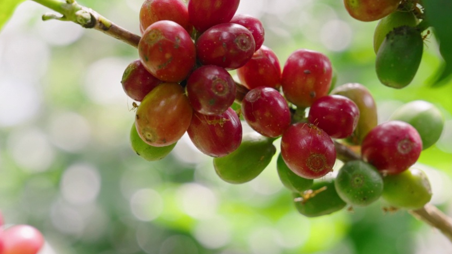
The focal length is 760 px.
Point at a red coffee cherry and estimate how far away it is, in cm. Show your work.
Pixel: (391, 146)
Edges: (362, 152), (420, 141)
Size in the image = sqrt((420 - 362)^2 + (152 - 141)^2) = 59 px
True size ≈ 1.6 cm
Depth = focal length * true size / size in the image = 760 * 1.6 / 59 = 20.6 cm
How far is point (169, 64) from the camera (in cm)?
17.2
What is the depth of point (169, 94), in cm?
17.7
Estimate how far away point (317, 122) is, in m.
0.19
